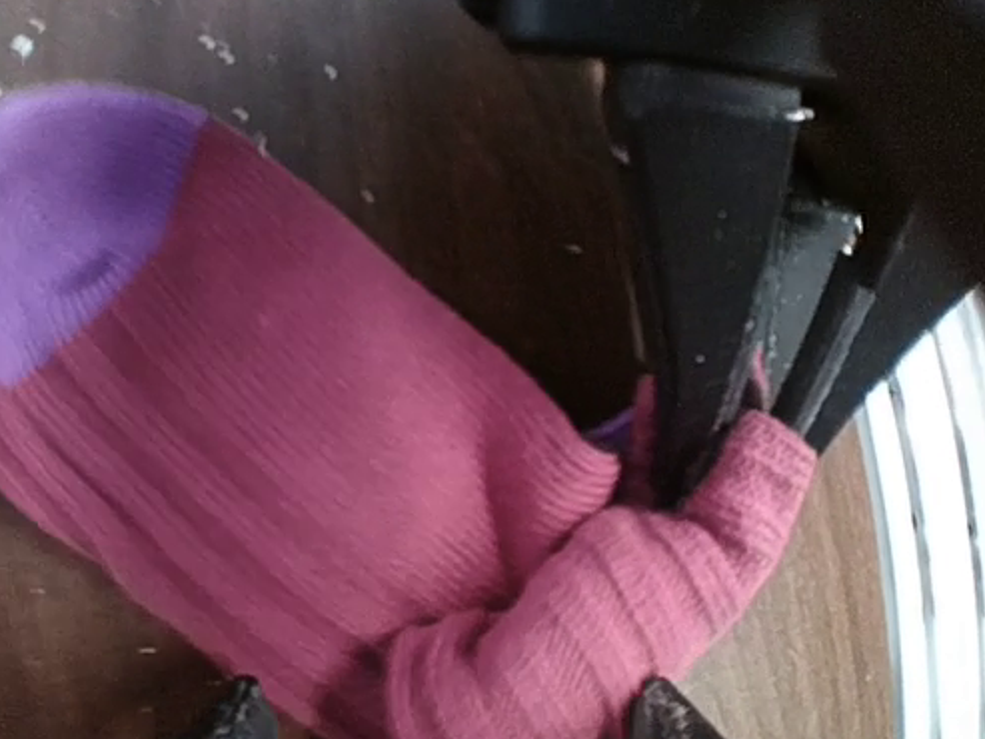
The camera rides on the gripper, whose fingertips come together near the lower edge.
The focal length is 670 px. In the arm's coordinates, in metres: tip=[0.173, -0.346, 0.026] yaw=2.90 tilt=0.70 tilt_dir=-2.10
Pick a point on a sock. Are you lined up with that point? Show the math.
Sock: at (174, 356)
Where the gripper would land if it went straight down: (446, 714)
Offset right in the image ~ -0.043 m
Offset up in the image ~ 0.055 m
Image right, in the arm's axes = (cos(yaw), sin(yaw)) = (cos(2.90), sin(2.90)) = (-0.971, 0.239)
Image up, in the arm's axes = (-sin(yaw), cos(yaw)) = (-0.239, -0.971)
Move = offset right * image right + offset up * image up = -0.043 * (-0.971, 0.239) + 0.055 * (-0.239, -0.971) = (0.029, -0.064) m
Target = tip + move = (0.173, -0.346) + (0.029, -0.064) = (0.202, -0.410) m
Length of the move = sqrt(0.029**2 + (-0.064)**2) = 0.070 m
Lined up (within 0.02 m)? 0.070 >= 0.02, so no
